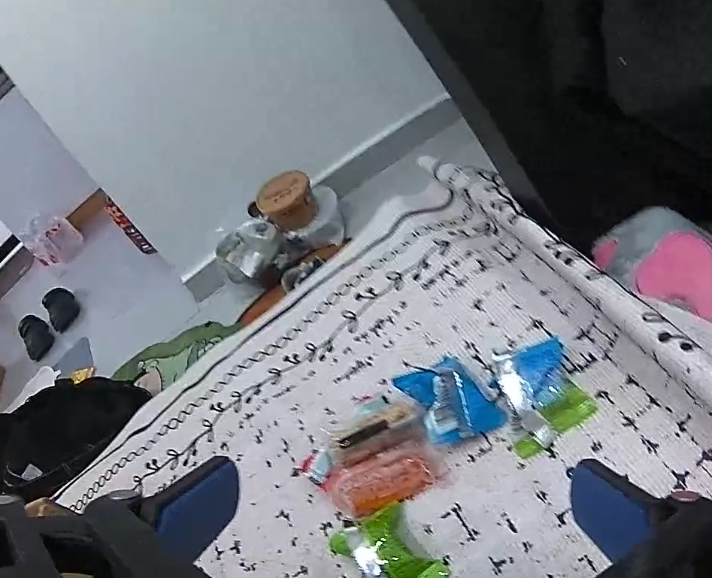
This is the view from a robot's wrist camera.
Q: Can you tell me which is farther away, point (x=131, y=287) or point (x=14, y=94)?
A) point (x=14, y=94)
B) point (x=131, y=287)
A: A
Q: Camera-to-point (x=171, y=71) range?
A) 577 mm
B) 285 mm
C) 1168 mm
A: C
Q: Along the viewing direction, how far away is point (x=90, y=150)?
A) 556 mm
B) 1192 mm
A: B
